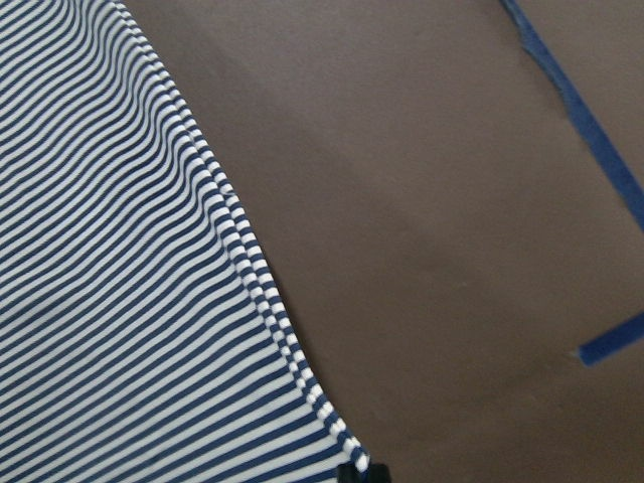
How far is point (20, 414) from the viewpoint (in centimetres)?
23.8

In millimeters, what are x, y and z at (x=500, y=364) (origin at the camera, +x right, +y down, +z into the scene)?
(85, 60, 222)

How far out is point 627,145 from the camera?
0.726 ft

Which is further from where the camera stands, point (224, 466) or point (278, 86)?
point (278, 86)

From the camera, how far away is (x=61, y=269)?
0.816 ft

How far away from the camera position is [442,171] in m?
0.232

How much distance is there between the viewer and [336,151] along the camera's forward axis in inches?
9.43

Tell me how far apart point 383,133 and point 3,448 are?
0.828 feet

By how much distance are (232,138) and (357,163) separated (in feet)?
0.222

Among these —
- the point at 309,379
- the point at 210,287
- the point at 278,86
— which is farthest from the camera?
the point at 278,86

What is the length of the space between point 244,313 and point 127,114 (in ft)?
0.421

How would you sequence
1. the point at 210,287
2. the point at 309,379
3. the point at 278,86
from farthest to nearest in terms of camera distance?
the point at 278,86
the point at 210,287
the point at 309,379

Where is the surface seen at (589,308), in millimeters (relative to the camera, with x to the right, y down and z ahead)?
(125, 32, 219)

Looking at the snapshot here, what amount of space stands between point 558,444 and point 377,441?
0.084 meters

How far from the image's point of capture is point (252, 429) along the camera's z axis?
0.200 m

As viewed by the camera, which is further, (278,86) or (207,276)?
(278,86)

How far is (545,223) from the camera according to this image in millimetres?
224

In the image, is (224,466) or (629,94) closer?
(224,466)

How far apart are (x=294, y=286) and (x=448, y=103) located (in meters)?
0.121

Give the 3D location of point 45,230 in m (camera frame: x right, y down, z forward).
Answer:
(-0.152, -0.005, 0.254)

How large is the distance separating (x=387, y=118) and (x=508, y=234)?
0.083 m

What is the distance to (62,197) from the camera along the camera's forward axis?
0.839 feet

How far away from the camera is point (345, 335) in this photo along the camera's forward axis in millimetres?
233
